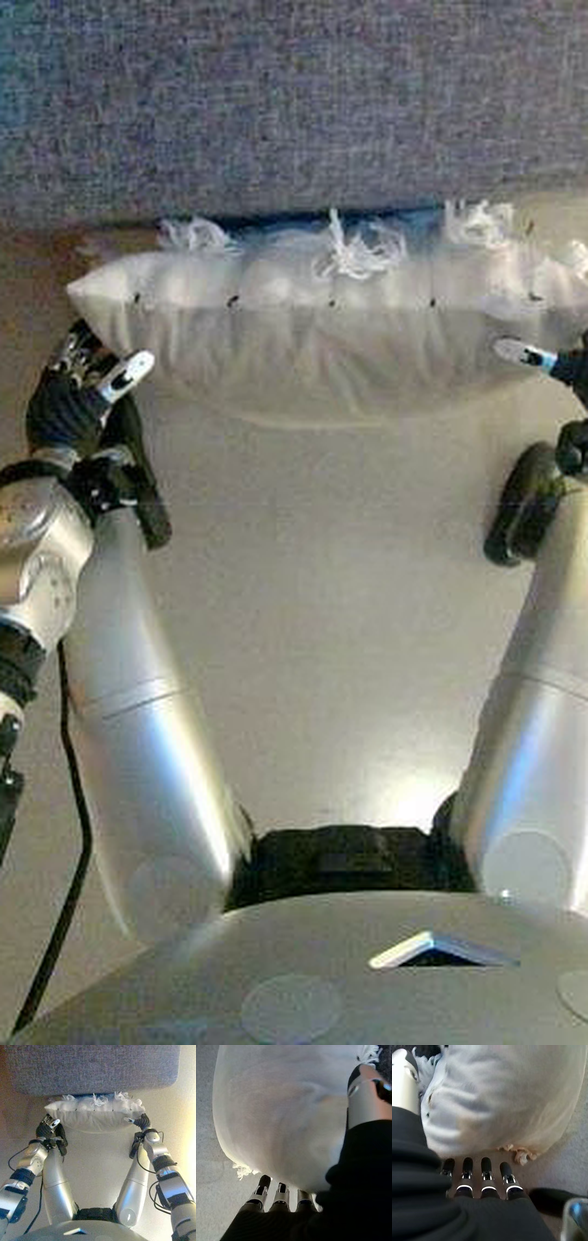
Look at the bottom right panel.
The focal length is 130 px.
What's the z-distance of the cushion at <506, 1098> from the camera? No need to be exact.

roughly 0.13 meters

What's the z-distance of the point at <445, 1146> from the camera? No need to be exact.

roughly 0.12 meters

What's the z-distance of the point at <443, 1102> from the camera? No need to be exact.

roughly 0.12 meters

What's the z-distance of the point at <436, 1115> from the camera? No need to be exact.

roughly 0.12 meters

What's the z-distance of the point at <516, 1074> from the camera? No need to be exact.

roughly 0.12 meters

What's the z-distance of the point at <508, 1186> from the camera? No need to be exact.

roughly 0.11 meters

